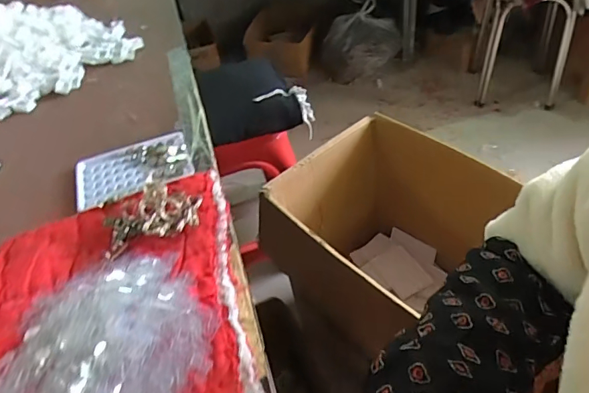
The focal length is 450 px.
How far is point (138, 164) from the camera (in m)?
0.538
